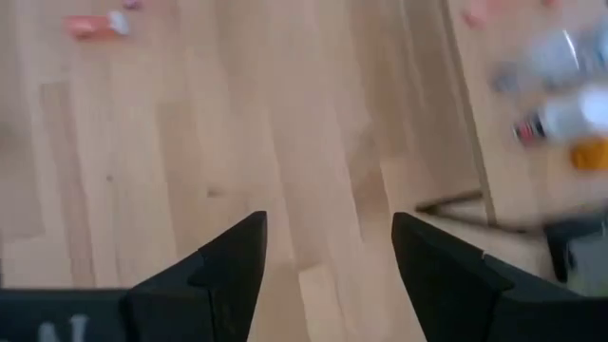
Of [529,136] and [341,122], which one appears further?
[341,122]

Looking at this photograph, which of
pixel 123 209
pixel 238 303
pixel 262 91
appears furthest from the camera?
pixel 262 91

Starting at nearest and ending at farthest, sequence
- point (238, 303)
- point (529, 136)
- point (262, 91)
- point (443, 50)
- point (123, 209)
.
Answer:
point (238, 303) → point (529, 136) → point (123, 209) → point (262, 91) → point (443, 50)

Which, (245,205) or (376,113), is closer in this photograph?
(245,205)

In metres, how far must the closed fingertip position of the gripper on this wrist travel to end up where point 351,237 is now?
0.318

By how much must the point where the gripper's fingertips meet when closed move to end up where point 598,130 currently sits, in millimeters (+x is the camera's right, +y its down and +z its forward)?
(234, -51, 143)

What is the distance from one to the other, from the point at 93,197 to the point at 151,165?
0.075 meters

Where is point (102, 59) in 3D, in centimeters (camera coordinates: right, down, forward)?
(-25.2, -13.9, 38.4)

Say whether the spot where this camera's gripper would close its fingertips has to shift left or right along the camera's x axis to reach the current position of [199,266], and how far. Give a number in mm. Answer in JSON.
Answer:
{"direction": "left", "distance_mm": 32}

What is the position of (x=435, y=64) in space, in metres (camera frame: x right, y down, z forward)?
(0.203, -0.162, 0.467)

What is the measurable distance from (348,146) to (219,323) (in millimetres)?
381

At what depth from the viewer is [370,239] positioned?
417 millimetres

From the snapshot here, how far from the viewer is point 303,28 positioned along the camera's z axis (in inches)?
17.14

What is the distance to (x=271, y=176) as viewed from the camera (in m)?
0.405

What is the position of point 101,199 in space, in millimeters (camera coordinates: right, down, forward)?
(-242, 36, 367)

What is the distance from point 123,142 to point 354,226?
0.315 meters

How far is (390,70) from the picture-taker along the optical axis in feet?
1.484

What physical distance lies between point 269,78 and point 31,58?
288mm

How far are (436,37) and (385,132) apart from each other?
0.178 meters

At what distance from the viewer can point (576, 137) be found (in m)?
0.262

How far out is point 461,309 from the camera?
6.8 cm

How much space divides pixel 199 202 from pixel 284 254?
0.127m

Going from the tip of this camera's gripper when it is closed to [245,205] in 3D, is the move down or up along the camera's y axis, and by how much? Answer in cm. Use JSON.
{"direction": "down", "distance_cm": 2.7}

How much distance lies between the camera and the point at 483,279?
6.2 cm

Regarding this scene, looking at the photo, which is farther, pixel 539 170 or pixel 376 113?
pixel 376 113

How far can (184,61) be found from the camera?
401mm

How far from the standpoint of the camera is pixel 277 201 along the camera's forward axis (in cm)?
40.3
